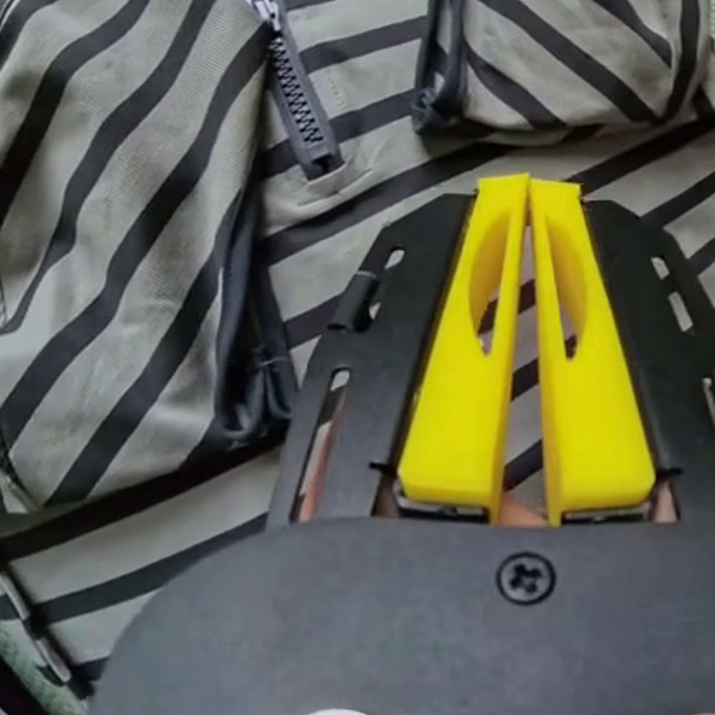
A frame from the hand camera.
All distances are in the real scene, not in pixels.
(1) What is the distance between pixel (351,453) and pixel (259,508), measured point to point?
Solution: 18.3 cm
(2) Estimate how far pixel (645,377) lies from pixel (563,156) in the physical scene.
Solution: 19.9 cm
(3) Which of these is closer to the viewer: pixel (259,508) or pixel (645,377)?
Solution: Pixel (645,377)
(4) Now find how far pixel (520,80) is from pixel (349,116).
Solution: 8.9 cm
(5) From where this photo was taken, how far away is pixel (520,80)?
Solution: 20.2 cm
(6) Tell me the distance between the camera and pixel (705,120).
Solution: 22.2 cm
